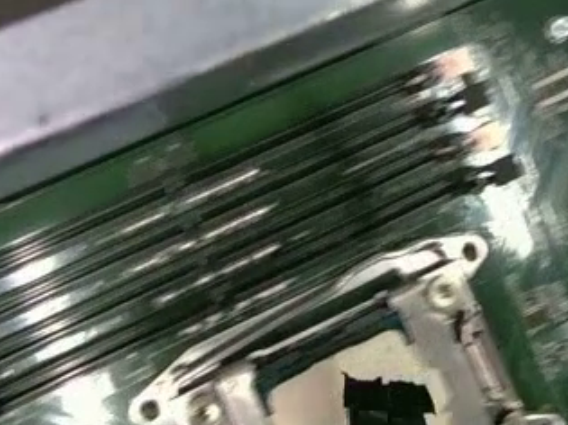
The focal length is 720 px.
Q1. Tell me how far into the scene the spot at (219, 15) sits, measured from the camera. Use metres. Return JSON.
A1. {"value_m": 0.041}

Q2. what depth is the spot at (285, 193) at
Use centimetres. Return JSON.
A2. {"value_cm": 19.2}

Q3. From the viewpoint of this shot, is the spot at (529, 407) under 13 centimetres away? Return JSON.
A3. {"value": false}

